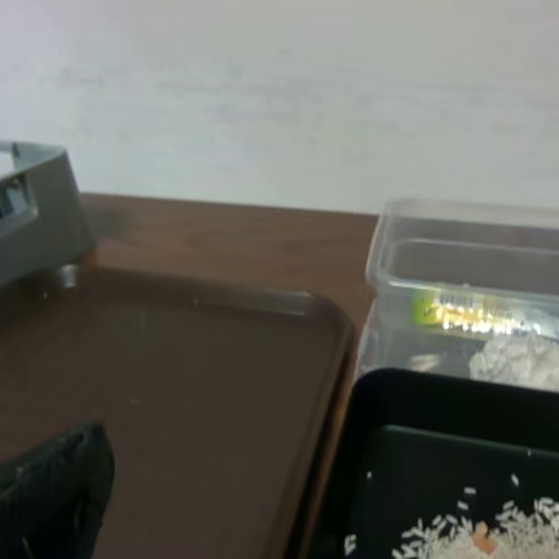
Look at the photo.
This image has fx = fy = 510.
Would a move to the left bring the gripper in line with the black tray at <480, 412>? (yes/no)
No.
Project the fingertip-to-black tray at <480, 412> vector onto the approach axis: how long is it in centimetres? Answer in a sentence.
Looking down the gripper's axis, the fingertips are behind the black tray at <480, 412> by 17.6 centimeters.
